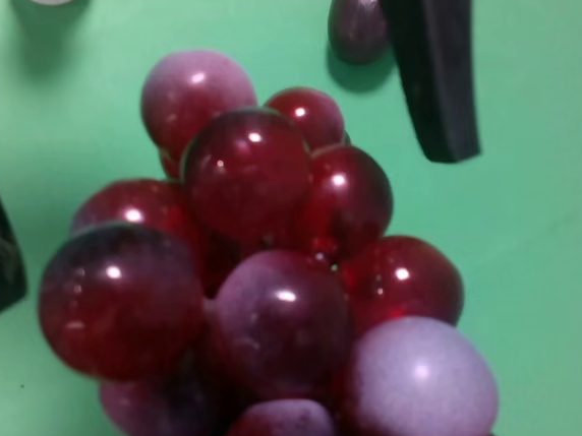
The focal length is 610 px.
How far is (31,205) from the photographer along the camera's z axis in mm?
325

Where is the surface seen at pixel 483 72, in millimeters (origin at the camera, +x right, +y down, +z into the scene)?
(119, -89, 383)

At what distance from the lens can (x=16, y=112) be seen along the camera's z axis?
0.34 metres

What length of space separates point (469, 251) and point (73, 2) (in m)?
0.27

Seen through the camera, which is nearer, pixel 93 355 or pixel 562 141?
pixel 93 355

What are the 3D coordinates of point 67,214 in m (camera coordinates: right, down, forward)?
(-0.119, -0.002, 0.327)

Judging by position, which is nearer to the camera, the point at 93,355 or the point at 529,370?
the point at 93,355

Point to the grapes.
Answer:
(266, 282)

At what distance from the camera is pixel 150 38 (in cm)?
36.2

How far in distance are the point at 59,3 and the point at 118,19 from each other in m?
0.04

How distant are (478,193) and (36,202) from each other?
0.25 metres

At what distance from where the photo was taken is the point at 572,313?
13.79 inches

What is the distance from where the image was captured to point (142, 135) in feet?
1.13

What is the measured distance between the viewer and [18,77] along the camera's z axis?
34.5 cm

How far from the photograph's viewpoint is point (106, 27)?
36.0cm

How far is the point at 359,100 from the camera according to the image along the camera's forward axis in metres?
0.37

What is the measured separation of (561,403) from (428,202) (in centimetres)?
25.9
